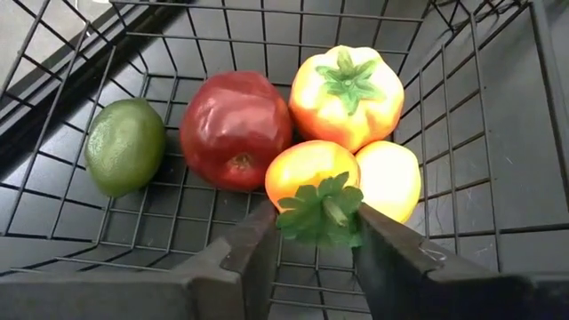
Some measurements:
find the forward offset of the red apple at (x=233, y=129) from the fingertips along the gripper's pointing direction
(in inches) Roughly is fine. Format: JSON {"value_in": 3}
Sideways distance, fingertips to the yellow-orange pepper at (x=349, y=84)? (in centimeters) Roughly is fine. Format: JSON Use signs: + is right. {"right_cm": 3}
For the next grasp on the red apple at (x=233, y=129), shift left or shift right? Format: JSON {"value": "left"}
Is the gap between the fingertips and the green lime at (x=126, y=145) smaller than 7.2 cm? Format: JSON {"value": false}
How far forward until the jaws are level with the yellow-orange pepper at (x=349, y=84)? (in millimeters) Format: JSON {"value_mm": 96}
